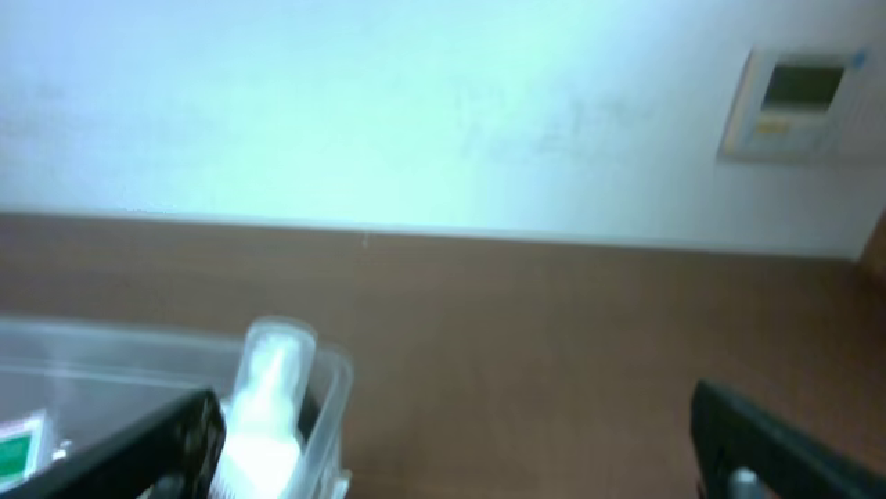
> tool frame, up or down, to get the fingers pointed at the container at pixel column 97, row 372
down
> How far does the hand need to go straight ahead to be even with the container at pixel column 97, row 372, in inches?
5
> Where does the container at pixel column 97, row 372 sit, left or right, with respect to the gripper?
left
